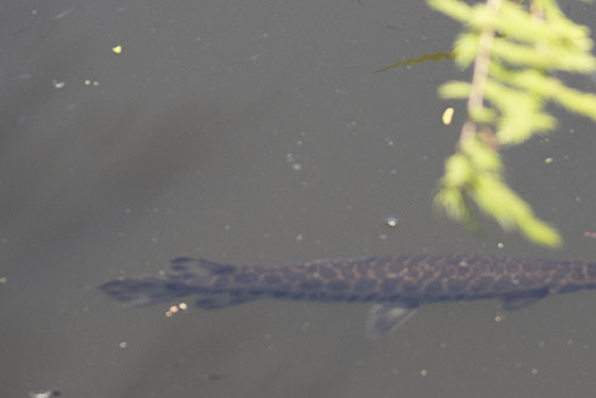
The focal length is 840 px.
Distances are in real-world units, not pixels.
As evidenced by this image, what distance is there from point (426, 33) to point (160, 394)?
2.20 m

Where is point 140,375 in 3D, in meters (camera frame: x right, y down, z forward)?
(-0.63, 0.71, 3.42)

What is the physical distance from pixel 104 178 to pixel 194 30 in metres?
0.95

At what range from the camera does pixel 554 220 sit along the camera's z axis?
3.74 m

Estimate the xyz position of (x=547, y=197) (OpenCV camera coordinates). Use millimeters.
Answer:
(1155, -7, 3780)

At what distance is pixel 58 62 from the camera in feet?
14.1

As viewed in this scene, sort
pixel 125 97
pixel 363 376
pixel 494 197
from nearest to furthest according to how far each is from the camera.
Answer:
pixel 494 197
pixel 363 376
pixel 125 97

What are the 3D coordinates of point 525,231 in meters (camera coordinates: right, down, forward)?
(1.04, 0.15, 3.72)

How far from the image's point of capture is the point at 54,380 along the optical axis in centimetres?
342

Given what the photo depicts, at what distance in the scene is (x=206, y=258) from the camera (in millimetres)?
3693

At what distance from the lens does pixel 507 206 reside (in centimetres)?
187

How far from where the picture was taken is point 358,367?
11.3ft

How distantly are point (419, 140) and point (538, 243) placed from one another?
2.43ft

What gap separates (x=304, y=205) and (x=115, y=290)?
0.90 meters

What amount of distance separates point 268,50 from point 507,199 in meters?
2.64

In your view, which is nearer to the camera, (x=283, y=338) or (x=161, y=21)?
(x=283, y=338)

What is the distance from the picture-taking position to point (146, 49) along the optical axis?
14.2ft

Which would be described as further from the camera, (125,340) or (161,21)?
(161,21)

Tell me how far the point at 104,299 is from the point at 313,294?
872 millimetres

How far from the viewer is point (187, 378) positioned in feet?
11.3

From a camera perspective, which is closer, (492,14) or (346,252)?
(492,14)

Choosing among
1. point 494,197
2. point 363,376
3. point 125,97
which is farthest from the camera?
point 125,97

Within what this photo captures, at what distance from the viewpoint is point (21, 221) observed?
12.6 feet
